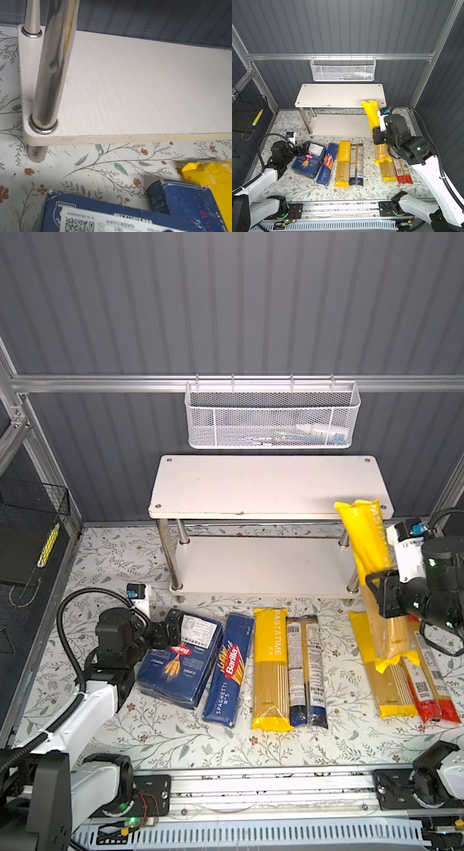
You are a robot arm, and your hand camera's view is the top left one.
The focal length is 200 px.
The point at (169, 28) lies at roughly 62.5 cm from the camera.
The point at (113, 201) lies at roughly 24.2 cm from the camera.
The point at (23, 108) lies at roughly 18.9 cm from the camera.
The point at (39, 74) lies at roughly 14.5 cm from the camera.
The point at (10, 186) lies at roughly 19.5 cm from the camera.
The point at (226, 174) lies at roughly 31.3 cm from the camera.
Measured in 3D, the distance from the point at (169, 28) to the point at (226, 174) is 43.4 cm.
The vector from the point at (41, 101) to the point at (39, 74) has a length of 2.5 cm.
